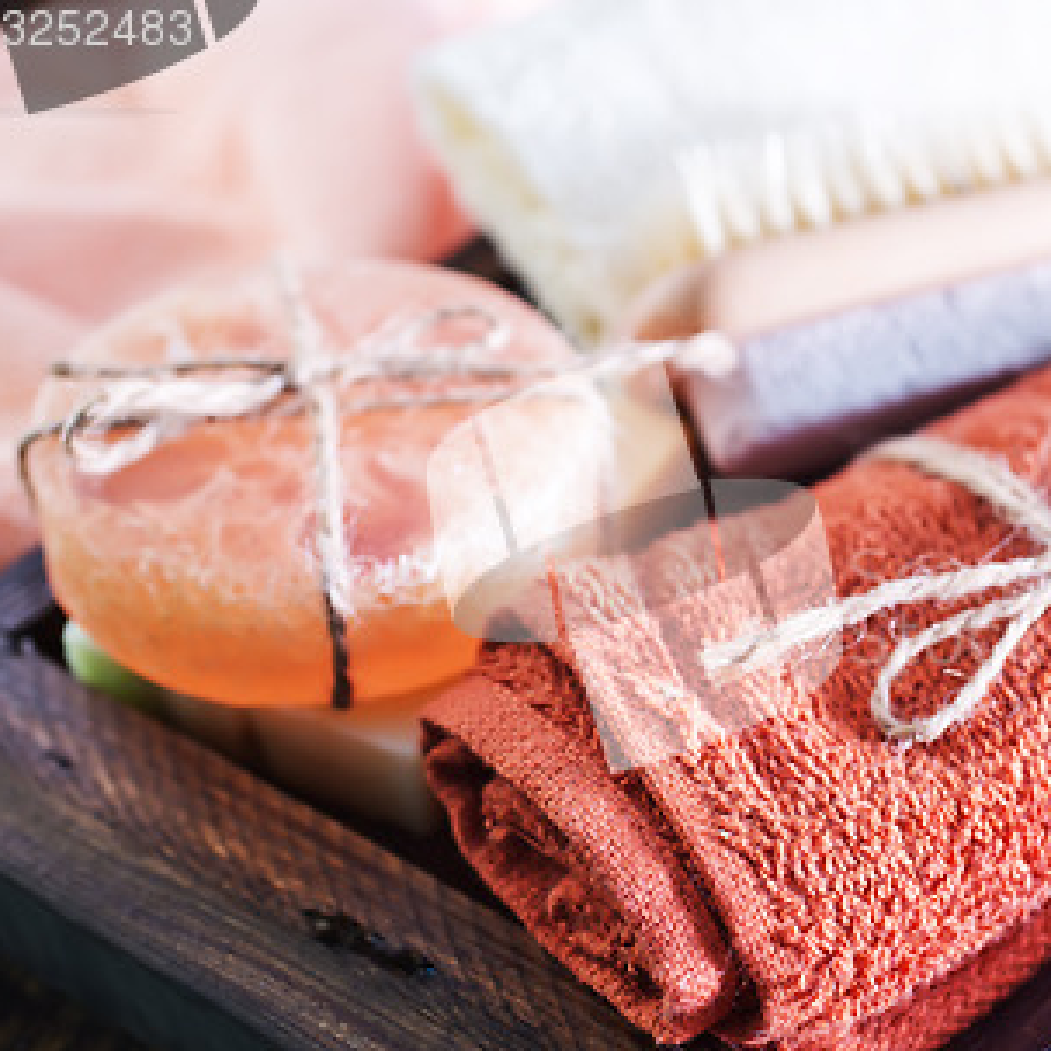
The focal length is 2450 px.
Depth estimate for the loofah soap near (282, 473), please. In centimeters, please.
34.4 centimeters
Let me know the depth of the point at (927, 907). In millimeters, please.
302 millimeters
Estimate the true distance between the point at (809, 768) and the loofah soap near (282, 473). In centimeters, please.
9.3 centimeters
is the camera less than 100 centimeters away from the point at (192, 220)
yes
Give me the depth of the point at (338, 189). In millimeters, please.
451 millimeters
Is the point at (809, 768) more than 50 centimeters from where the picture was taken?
no
